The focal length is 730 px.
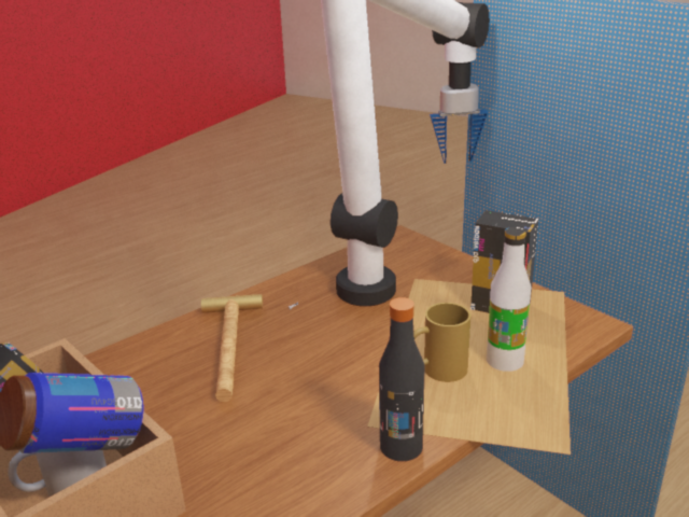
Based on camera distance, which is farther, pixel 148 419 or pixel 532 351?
pixel 532 351

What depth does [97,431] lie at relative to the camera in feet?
2.760

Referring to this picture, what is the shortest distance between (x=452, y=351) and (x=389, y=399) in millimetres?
201

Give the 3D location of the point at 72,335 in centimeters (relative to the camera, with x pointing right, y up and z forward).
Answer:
(-98.4, -27.9, 264.3)

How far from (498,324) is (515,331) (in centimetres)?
2.6

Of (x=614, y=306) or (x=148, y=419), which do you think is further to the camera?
(x=614, y=306)

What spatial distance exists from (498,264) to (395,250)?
32.7 cm

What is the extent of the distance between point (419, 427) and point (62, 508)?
446 mm

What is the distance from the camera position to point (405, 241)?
157.6 cm

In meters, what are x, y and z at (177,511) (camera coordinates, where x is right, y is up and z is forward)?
(-0.209, -0.315, 0.912)

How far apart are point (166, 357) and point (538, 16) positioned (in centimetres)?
97.8

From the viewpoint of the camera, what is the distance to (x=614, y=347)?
4.058 ft

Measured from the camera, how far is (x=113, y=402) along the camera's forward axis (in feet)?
2.809

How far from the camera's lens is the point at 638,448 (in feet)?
5.341

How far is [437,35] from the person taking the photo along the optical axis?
1.516 metres

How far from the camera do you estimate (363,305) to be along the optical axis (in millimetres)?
1340

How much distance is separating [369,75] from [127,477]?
69.1cm

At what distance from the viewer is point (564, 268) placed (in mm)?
1624

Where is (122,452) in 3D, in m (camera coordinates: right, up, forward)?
(-0.306, -0.268, 1.005)

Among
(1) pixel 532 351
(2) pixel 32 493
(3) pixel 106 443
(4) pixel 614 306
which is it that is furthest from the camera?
(4) pixel 614 306

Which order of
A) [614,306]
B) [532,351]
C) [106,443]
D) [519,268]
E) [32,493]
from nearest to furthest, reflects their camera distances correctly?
[106,443]
[32,493]
[519,268]
[532,351]
[614,306]

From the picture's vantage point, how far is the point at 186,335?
128.0cm

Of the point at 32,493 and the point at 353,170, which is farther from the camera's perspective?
the point at 353,170
